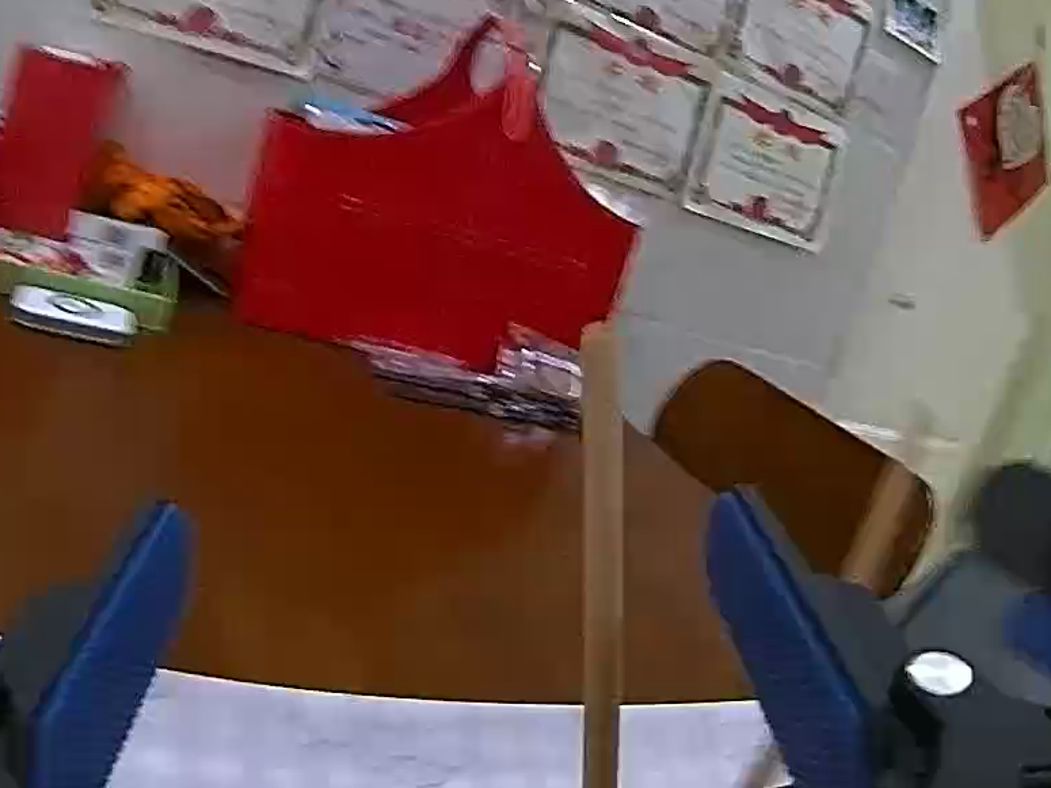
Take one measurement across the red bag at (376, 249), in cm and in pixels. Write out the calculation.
True size ≈ 36.7 cm
Endpoints: (236, 311), (568, 165)
Apparent size = √((568 - 236)² + (311 - 165)²) = 363 px
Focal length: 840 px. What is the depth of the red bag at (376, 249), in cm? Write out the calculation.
Distance = focal length · true size / apparent size = 840 · 36.7 / 363 = 84.9 cm
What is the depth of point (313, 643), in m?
0.36
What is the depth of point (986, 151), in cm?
146.1
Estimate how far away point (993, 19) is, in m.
1.36
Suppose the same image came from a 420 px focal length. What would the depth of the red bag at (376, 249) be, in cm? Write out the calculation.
Distance = focal length · true size / apparent size = 420 · 36.7 / 363 = 42.5 cm
